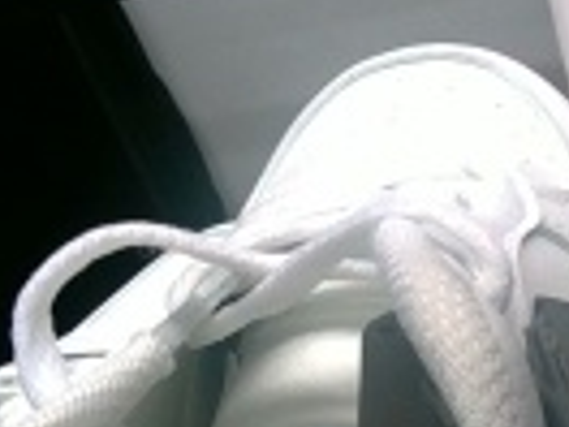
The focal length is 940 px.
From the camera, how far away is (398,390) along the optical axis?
0.086 m

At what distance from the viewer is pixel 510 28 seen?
5.060 feet

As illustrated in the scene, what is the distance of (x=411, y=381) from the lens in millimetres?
88

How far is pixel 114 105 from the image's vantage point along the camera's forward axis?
1.417m

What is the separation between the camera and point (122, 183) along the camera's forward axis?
1.467 meters

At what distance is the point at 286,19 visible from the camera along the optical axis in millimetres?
1661

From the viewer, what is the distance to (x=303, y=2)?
163.4 centimetres
